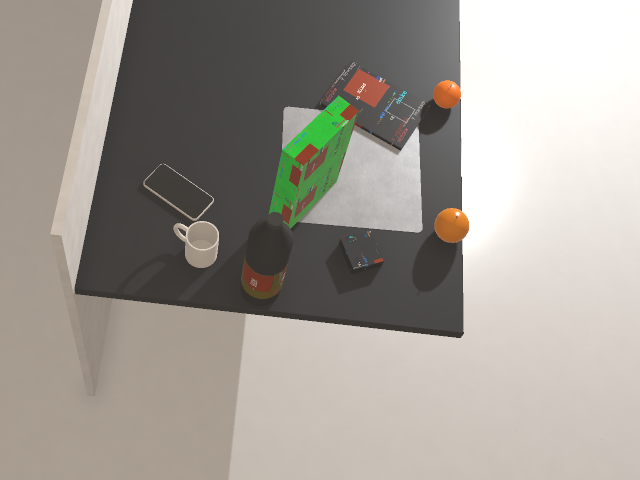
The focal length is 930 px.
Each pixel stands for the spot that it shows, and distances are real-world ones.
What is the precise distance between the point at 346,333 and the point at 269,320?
23.0cm

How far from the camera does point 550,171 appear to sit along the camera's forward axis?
3120 millimetres

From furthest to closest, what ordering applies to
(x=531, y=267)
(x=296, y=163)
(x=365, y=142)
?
(x=531, y=267) > (x=365, y=142) > (x=296, y=163)

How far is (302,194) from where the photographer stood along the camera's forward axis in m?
1.97

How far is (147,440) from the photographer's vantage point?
2.51 m

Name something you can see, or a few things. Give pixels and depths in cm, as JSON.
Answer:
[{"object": "box", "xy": [313, 161], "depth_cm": 187.0}, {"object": "book", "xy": [378, 104], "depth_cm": 226.7}]

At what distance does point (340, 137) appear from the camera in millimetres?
1923

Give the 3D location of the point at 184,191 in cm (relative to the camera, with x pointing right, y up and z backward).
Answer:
(-30.2, 10.8, -207.9)

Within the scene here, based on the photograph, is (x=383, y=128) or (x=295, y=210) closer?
(x=295, y=210)

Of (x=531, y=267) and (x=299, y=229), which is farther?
(x=531, y=267)

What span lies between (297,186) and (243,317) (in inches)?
35.44

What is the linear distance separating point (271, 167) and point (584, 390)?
4.107 ft

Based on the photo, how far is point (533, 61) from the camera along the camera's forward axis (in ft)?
10.93

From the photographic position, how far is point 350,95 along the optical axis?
89.24 inches

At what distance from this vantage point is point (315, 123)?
1877mm

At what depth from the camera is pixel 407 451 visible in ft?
8.54

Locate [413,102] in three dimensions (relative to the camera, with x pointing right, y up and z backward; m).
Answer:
(0.229, 0.337, -2.285)

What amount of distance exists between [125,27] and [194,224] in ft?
1.94
